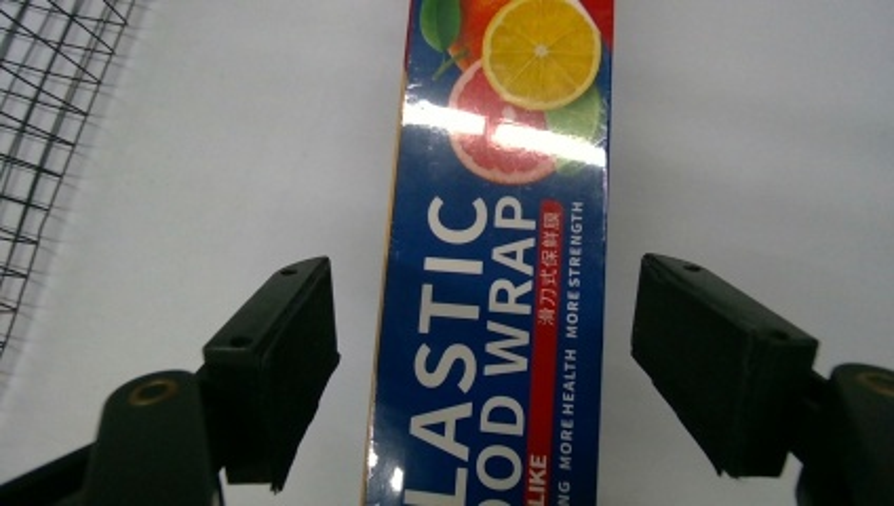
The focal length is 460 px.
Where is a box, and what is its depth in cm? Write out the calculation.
Position in the image: (488, 374)
Edges: (388, 249), (603, 256)
Size in the image = √((603 - 388)² + (256 - 249)²) = 215 px
Actual size ≈ 5.0 cm
Distance from the camera = focal length · actual size / size in the image = 460 · 5.0 / 215 = 10.7 cm
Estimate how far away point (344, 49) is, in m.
0.178
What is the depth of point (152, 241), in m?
0.174
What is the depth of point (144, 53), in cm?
18.5
